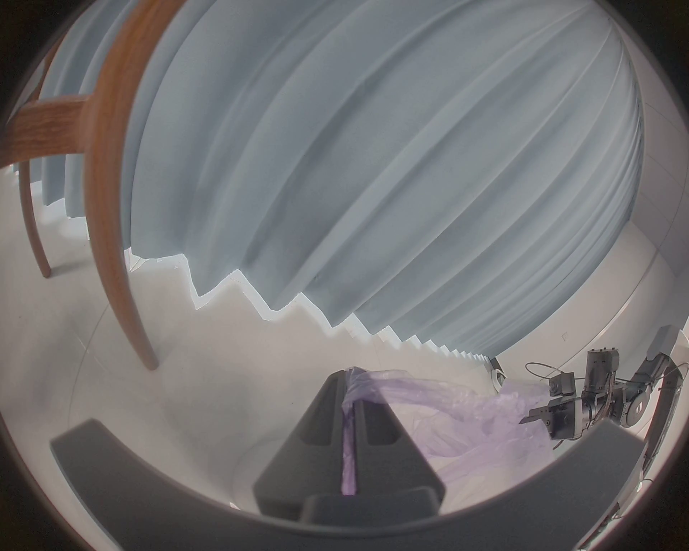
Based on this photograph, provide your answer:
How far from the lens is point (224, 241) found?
12.48 inches

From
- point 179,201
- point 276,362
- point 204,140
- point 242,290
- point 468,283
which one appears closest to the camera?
point 204,140

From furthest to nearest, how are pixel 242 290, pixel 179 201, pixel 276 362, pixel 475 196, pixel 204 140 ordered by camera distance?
1. pixel 242 290
2. pixel 276 362
3. pixel 475 196
4. pixel 179 201
5. pixel 204 140

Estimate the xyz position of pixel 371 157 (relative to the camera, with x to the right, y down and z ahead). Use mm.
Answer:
(46, -203, 284)

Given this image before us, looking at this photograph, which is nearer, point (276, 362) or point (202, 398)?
point (202, 398)

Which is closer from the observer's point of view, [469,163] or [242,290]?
[469,163]

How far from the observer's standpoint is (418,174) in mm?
370

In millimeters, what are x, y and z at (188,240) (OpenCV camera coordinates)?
(-367, -84, 353)

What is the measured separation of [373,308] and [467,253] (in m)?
0.350

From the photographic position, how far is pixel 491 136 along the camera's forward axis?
10.98 inches

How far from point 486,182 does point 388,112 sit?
0.253 meters

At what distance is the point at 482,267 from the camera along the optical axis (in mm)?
575

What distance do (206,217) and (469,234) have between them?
62.8 centimetres

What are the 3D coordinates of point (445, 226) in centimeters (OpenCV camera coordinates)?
(22.6, -11.1, 37.6)

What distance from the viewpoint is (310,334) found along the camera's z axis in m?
0.533

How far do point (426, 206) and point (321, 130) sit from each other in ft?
0.882

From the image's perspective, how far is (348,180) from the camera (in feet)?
1.019

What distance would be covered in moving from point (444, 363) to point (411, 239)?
92.8 cm

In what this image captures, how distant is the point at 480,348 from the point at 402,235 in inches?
60.59

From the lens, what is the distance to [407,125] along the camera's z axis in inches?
9.71

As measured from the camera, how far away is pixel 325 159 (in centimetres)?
31.3

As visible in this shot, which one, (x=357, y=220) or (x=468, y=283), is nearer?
(x=357, y=220)

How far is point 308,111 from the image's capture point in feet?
0.731
